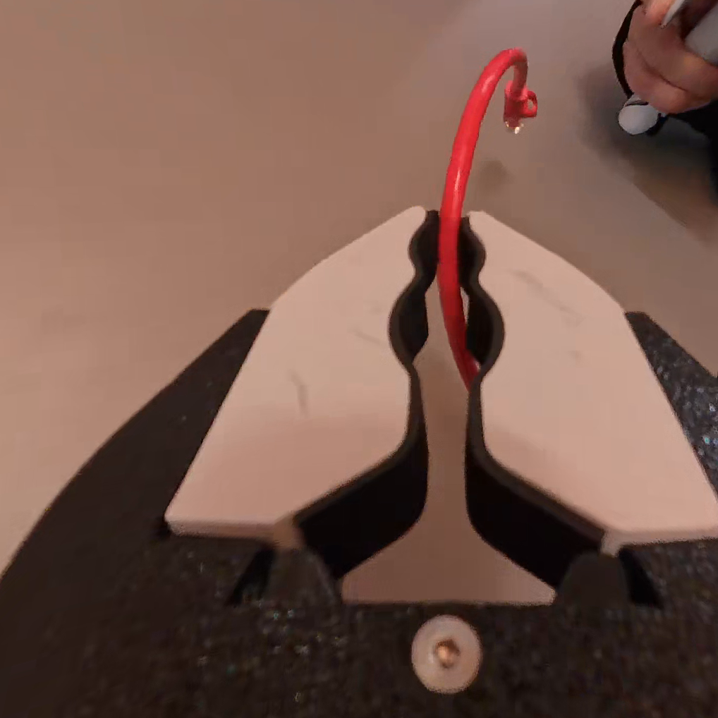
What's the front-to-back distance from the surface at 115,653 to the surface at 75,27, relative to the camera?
17.7 centimetres
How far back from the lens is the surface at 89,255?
22.9 centimetres
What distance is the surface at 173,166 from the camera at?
24.2 centimetres
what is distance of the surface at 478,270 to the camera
10.2 centimetres
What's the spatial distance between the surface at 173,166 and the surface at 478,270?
18.4 centimetres
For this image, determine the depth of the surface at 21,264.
22.3 centimetres
